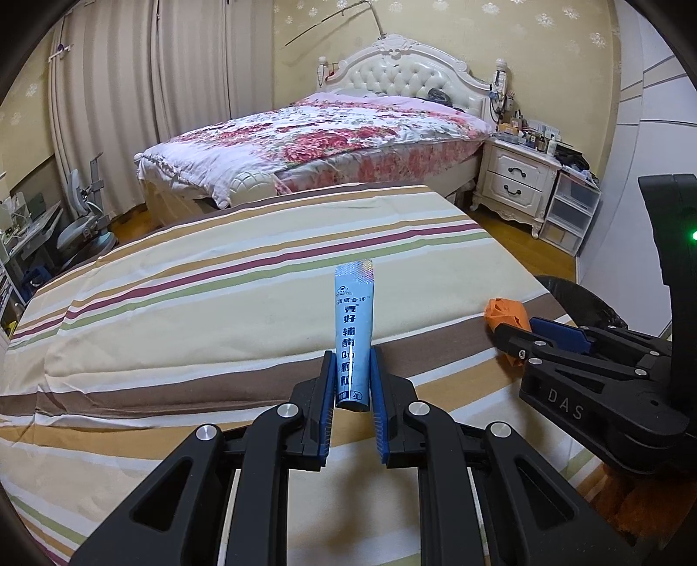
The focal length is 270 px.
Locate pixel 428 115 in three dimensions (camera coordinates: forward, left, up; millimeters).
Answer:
(1259, -440, 1026)

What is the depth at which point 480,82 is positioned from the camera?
1.37m

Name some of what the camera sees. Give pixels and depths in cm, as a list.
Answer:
- striped bed (196,314): 20.1 cm
- blue sachet (352,335): 12.1 cm

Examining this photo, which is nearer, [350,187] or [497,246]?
[497,246]

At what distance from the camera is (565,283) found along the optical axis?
33.5cm

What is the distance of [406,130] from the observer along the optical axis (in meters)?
0.84

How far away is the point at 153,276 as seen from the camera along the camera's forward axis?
0.24 m

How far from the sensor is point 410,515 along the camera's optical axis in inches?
3.96

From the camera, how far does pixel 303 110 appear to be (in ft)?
5.15

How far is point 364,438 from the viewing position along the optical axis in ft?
0.44

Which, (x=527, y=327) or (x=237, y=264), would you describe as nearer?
(x=527, y=327)

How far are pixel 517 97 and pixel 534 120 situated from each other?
21.6 centimetres

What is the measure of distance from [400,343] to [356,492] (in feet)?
0.34

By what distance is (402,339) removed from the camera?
0.603 feet

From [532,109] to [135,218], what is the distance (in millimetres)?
3555

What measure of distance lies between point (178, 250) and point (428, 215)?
30.8 centimetres

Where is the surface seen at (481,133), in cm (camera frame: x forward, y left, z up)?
(121.6, -74.9, 92.5)

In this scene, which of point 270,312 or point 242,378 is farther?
point 270,312
